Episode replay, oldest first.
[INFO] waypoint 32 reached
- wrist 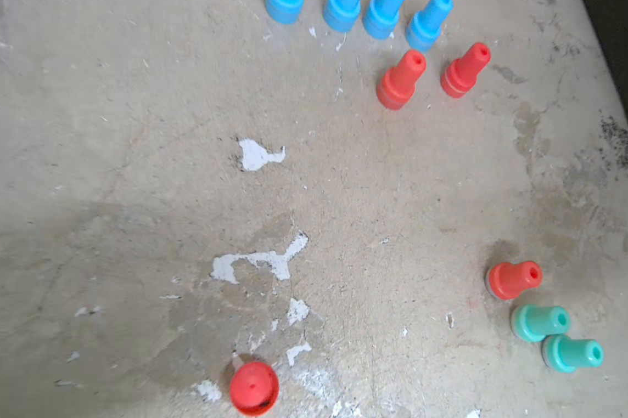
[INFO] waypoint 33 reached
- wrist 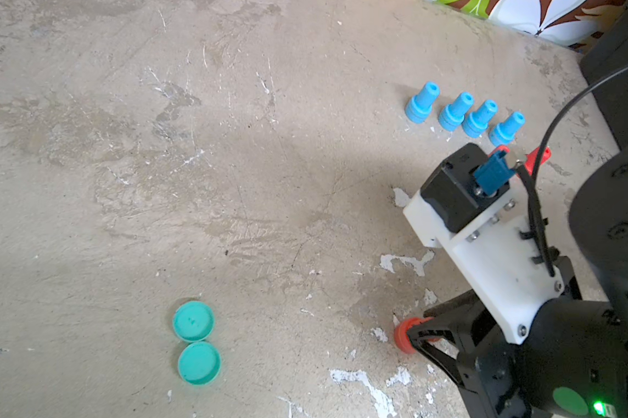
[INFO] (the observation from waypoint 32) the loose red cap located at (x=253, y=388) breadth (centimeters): 2.7
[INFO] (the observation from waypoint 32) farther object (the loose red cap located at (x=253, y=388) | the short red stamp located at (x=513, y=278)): short red stamp
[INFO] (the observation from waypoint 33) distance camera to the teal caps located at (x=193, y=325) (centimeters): 25.1
